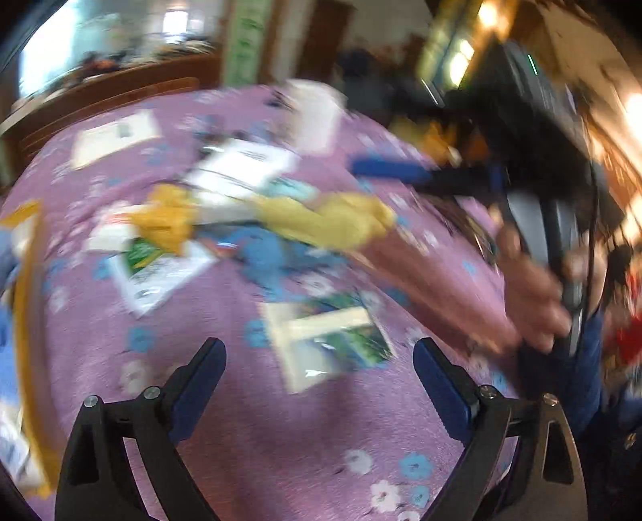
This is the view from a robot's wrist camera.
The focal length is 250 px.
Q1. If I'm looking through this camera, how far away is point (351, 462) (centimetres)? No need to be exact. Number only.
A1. 12

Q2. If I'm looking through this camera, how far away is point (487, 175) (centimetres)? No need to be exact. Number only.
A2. 14

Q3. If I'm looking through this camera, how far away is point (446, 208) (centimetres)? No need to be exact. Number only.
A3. 36

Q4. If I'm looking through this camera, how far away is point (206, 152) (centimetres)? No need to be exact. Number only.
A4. 22

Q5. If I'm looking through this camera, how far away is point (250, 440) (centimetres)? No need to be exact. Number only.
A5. 12

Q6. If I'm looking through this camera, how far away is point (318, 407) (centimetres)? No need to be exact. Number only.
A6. 14

